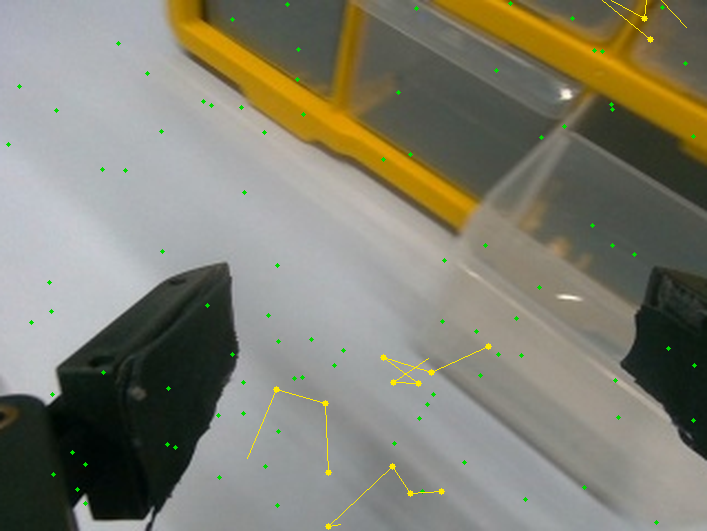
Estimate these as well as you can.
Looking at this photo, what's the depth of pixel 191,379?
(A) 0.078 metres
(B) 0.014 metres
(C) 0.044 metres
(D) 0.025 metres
(A)
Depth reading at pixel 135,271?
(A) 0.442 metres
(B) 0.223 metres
(B)
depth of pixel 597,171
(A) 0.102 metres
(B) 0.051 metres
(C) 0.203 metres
(C)
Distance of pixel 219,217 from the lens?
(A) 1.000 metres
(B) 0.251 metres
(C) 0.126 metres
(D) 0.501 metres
(B)
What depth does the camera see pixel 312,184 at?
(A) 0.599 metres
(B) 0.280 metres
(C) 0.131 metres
(B)
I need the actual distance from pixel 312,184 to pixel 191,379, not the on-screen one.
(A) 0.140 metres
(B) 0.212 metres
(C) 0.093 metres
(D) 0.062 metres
(B)
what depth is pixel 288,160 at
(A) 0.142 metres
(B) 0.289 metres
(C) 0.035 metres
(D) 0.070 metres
(B)
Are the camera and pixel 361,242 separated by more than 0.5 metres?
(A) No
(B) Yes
(A)
